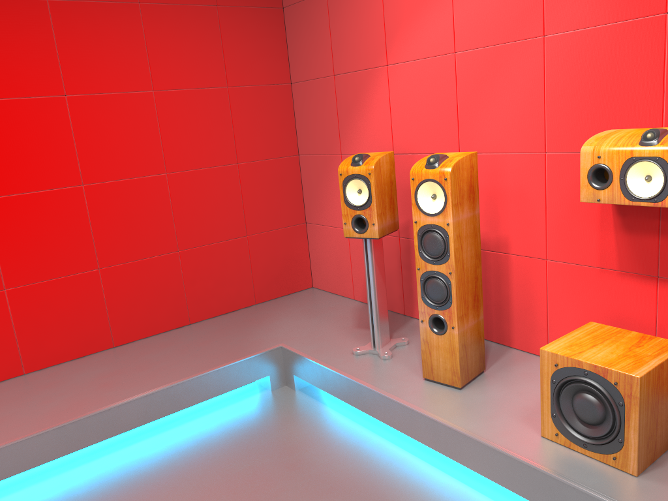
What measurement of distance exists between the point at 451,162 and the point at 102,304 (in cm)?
226

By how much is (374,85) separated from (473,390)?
1.83 metres

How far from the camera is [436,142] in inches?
122

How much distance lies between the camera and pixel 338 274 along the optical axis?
4.09m

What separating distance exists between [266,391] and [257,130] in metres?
1.75

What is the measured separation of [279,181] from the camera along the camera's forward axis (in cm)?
411

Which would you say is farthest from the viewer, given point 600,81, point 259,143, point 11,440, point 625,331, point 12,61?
point 259,143

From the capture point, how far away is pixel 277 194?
411 cm

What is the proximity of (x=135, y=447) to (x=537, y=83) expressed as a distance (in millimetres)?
2569

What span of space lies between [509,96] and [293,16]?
5.99 ft

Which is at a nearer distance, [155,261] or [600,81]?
[600,81]

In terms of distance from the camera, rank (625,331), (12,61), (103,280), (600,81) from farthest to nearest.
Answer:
(103,280)
(12,61)
(600,81)
(625,331)

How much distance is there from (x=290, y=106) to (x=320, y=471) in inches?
99.9

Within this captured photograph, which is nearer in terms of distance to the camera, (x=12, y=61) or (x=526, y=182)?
(x=526, y=182)

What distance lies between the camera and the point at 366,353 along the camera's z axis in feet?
10.1

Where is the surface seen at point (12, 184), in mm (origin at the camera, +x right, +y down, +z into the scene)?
(-1725, -355, 3105)

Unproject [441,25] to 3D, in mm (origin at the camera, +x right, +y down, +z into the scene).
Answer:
(542, -1135, 2921)

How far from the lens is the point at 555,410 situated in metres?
2.10

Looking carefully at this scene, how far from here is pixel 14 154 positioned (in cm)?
309

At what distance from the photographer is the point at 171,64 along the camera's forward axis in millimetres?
3544

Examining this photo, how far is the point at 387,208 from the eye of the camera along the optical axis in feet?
9.58

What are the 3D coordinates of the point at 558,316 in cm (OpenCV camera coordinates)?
(106, 31, 273)

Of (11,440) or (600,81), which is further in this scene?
(11,440)
